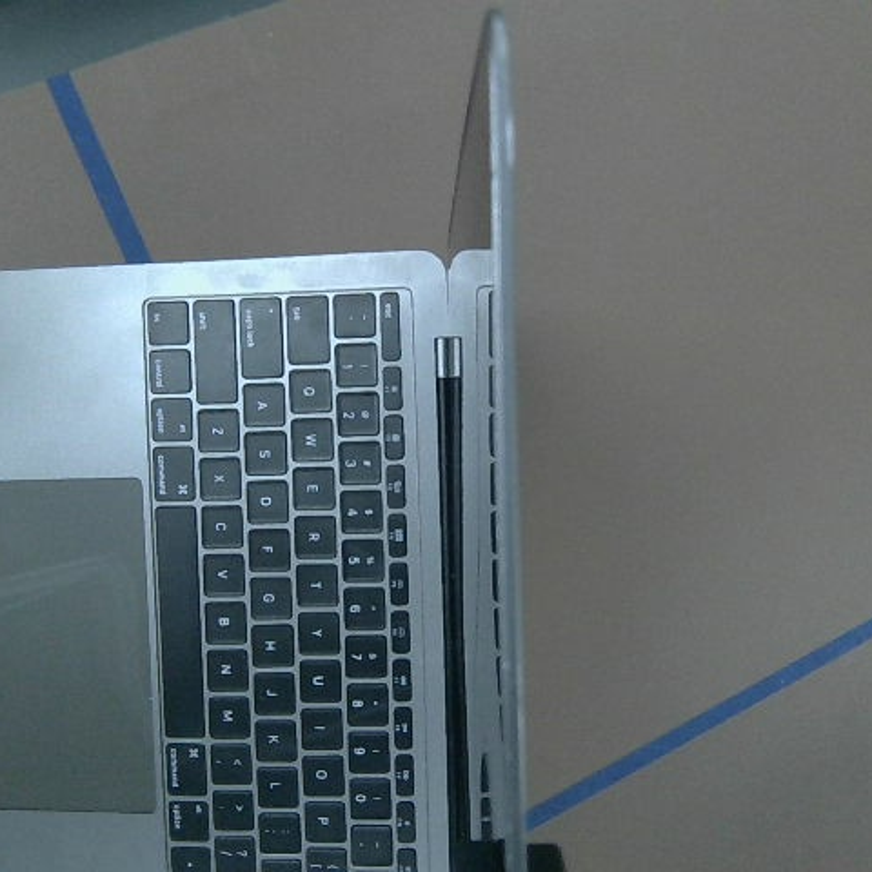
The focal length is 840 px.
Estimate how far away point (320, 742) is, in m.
0.338
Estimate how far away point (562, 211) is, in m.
0.414
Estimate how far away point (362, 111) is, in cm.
38.9
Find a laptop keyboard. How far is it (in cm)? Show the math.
Position in the image: (278, 431)
Opposite edges: (159, 588), (410, 580)
Size in the image = sqrt((410 - 159)^2 + (588 - 580)^2) = 251 px
Actual size: about 9.9 cm
Distance = focal length * actual size / size in the image = 840 * 9.9 / 251 = 33.1 cm
